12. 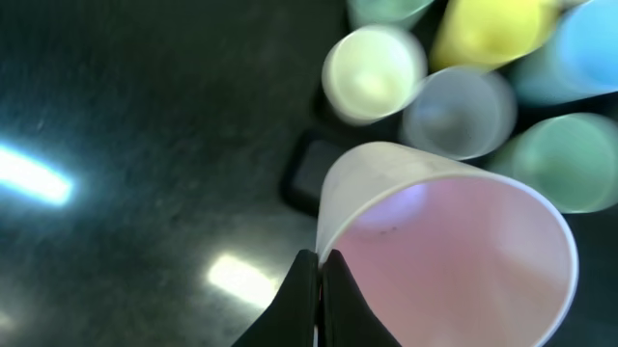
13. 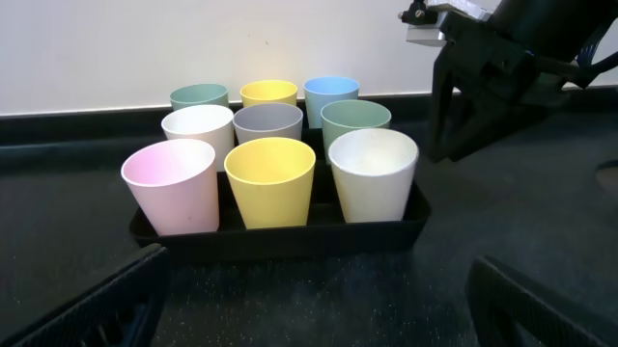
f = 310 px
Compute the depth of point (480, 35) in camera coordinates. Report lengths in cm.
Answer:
I'd estimate 18.8 cm.
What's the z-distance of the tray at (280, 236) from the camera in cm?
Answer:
I'd say 26.5 cm.
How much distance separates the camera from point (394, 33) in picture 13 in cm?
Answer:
Roughly 45.5 cm from the viewpoint.
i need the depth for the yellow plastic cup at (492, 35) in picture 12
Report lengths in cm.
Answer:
25.3 cm.
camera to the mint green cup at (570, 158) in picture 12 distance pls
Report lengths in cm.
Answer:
Maybe 24.5 cm.
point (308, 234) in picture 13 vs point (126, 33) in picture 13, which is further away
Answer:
That's point (126, 33) in picture 13.
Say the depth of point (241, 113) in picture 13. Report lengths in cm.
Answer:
About 34.7 cm from the camera.
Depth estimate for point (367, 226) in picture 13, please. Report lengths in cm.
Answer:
The camera is 26.6 cm from point (367, 226) in picture 13.
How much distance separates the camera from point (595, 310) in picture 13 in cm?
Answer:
About 23.4 cm.
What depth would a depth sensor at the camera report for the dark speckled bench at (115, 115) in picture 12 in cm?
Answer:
It's about 36.8 cm away.
